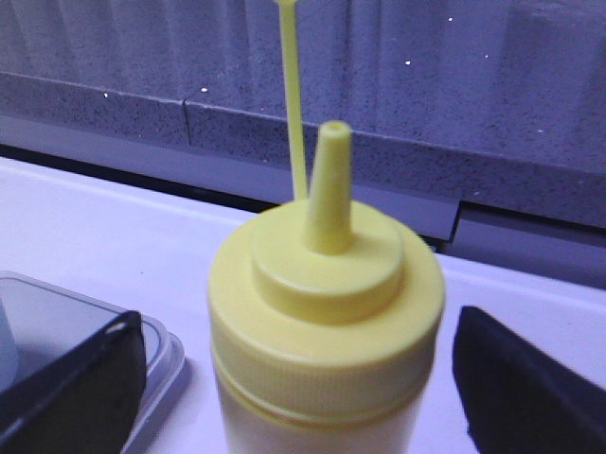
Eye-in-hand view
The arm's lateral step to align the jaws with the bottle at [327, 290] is 3 millimetres to the right.
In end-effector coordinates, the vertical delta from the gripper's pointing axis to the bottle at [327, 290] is 22 millimetres up.
